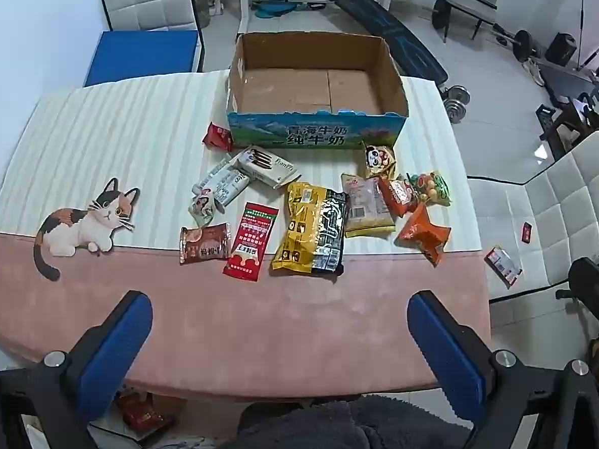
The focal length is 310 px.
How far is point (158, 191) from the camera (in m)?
0.507
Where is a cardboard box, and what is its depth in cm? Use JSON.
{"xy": [300, 90], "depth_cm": 58.6}
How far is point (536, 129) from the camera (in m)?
1.475
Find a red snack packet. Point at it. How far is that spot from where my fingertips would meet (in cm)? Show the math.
Where the fingertips would meet: at (277, 281), depth ≈ 13.1 cm
Red snack packet: at (244, 263), depth ≈ 45.4 cm
Ahead = object depth - fingertip depth = 45.4 - 13.1 = 32.3 cm
Right of the fingertips ≈ -4.9 cm
Down from the fingertips ≈ 5.9 cm
Total distance = √(ahead² + right² + down²) = √(32.3² + (-4.9)² + 5.9²) = 33.2 cm
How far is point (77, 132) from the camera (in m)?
0.574
